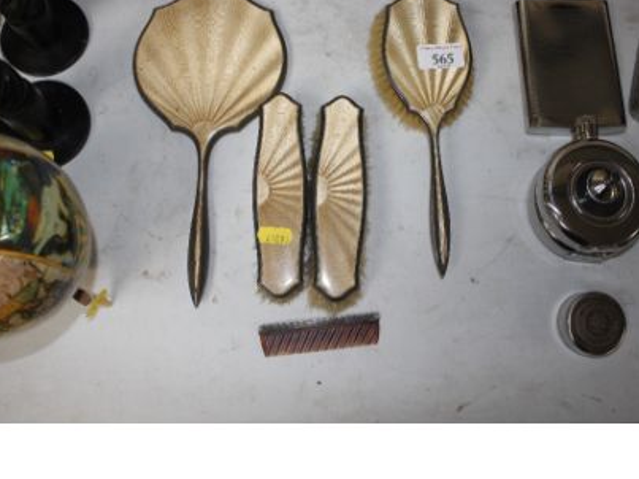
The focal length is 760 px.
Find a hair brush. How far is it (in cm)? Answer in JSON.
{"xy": [424, 81], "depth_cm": 65.9}
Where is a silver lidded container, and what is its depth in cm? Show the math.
Pixel: (590, 199)
Opposite edges: (582, 260), (595, 121)
Size in pixels = √((595 − 582)² + (260 − 121)²) = 140 px
Physical size ≈ 11.0 cm
Depth = focal length × physical size ÷ size in pixels = 760 × 11.0 ÷ 140 = 59.7 cm
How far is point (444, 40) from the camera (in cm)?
67.1
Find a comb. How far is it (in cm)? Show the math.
Pixel: (319, 335)
Opposite edges: (260, 341), (379, 327)
Size in pixels = √((379 − 260)² + (341 − 327)²) = 120 px
Physical size ≈ 9.6 cm
Depth = focal length × physical size ÷ size in pixels = 760 × 9.6 ÷ 120 = 60.8 cm
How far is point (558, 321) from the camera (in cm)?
62.0
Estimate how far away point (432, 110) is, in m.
0.653
